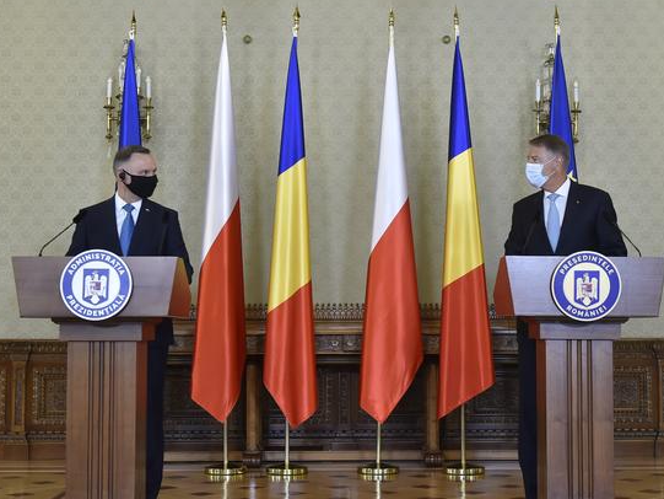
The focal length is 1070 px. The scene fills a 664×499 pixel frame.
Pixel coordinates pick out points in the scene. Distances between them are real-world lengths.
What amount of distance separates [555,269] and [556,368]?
46 centimetres

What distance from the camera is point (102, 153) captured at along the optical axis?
829 centimetres

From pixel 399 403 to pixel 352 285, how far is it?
0.96 metres

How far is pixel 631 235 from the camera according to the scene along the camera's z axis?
27.0 ft

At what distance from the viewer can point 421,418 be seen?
26.5ft

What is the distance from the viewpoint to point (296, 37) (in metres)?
7.62

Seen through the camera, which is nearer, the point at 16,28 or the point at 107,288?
the point at 107,288

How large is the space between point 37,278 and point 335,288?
12.5 feet

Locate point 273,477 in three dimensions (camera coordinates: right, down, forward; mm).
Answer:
(-398, 1542, 7281)

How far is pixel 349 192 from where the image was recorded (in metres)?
8.23

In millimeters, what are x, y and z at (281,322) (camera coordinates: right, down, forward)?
(-342, 498, 7327)

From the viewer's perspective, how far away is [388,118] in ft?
24.9

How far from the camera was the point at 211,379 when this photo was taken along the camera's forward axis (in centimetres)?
719

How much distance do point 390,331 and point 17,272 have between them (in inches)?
127

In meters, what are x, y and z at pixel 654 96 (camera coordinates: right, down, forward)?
(2.51, -1.19, 8.26)

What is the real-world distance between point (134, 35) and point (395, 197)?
7.82 ft

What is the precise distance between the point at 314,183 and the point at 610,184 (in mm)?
2291

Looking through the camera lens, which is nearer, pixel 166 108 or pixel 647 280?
pixel 647 280

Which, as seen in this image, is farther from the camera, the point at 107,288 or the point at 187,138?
the point at 187,138

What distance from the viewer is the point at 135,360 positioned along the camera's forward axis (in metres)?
4.72

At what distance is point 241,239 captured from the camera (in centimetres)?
766
